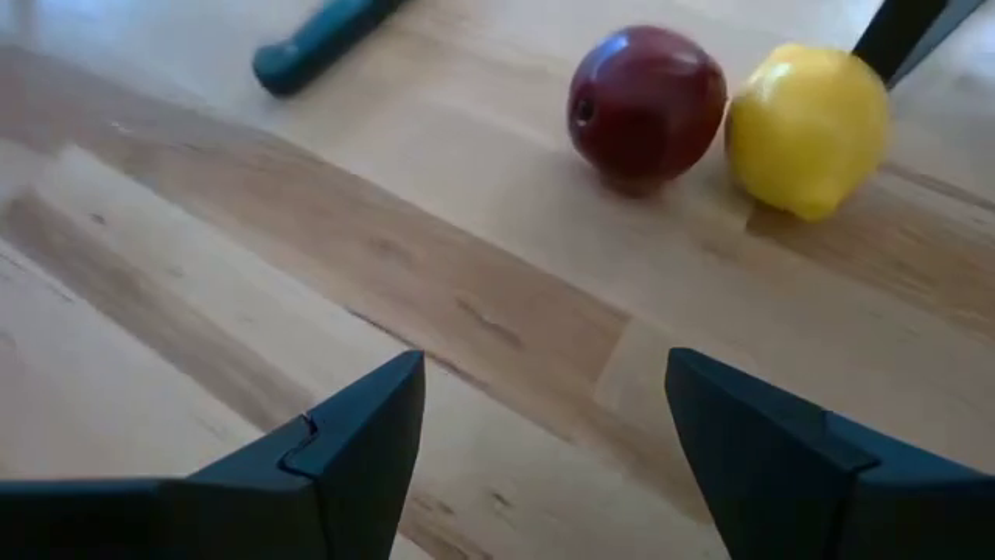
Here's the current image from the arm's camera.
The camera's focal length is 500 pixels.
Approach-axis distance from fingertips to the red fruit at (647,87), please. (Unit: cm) 6.0
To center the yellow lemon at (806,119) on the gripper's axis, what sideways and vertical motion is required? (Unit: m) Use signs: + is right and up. (0.074, 0.049)
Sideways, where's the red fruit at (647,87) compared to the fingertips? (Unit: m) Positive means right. 0.030
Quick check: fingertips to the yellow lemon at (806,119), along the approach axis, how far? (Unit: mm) 54
